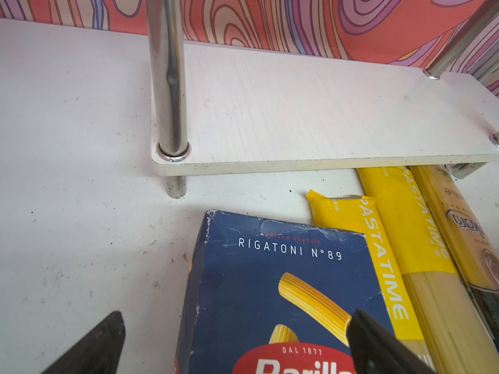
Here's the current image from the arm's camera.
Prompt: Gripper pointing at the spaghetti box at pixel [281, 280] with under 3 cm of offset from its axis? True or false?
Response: false

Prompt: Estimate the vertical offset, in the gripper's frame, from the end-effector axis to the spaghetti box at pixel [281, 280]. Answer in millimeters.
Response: down by 37 mm

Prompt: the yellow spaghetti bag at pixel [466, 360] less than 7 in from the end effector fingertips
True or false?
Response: false

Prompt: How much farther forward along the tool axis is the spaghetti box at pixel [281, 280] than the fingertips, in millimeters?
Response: 60 mm

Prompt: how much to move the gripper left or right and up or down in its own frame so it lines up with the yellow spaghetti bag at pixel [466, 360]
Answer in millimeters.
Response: right by 206 mm; down by 121 mm

